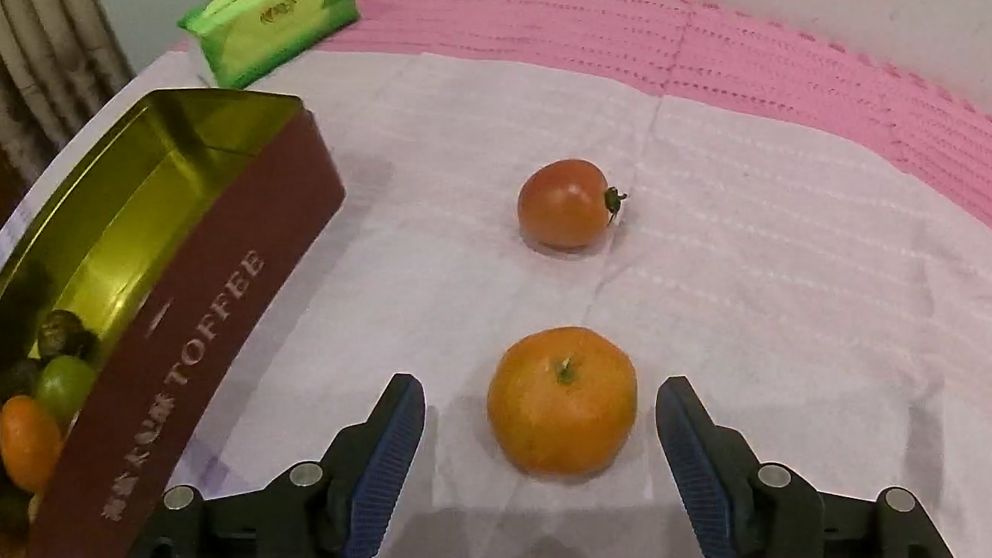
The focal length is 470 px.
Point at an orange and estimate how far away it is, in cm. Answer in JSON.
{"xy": [563, 389], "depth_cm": 11.1}
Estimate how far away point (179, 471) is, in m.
0.123
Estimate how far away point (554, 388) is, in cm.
11.1
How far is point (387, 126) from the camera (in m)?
0.230
